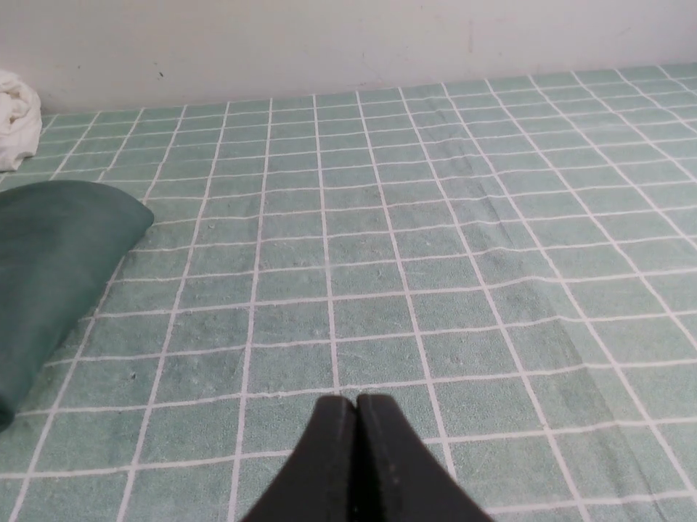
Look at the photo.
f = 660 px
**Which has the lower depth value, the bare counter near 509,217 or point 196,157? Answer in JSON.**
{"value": "bare counter near 509,217"}

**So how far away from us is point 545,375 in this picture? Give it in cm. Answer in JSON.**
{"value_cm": 34.2}

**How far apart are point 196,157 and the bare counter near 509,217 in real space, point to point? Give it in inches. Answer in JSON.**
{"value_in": 11.9}

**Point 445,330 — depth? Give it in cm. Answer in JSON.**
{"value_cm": 38.2}

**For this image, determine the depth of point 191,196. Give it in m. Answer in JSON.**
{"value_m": 0.553}

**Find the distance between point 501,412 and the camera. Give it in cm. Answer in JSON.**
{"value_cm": 32.3}

